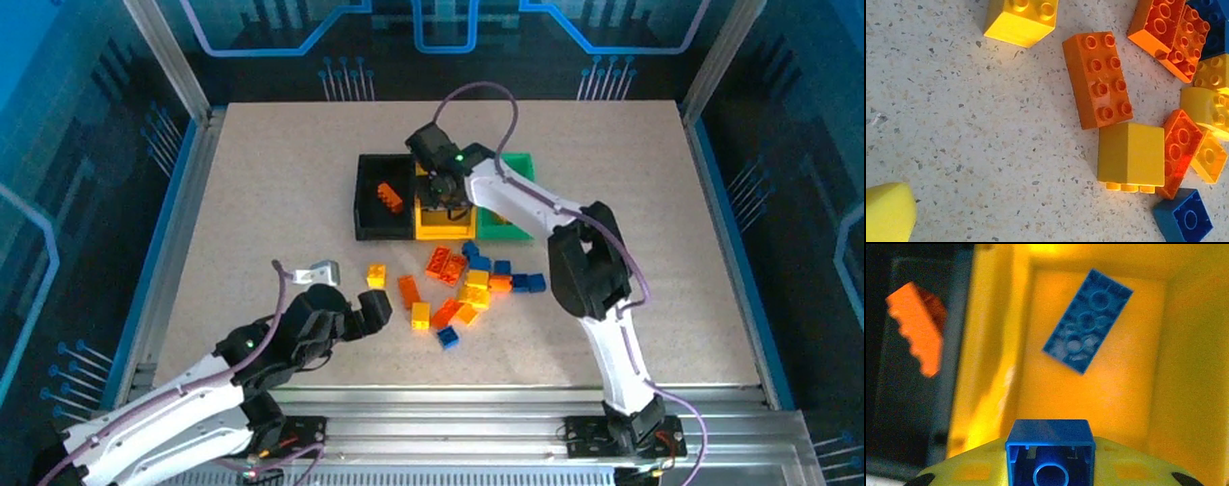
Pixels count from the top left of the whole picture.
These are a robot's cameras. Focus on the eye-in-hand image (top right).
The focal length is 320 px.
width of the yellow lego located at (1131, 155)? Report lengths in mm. Approximately 44 mm.
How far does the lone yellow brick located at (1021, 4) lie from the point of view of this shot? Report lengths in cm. Maybe 17.3 cm.
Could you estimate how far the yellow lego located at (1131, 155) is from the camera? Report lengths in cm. About 19.9 cm.
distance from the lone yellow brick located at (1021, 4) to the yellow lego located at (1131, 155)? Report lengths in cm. I get 11.1 cm.
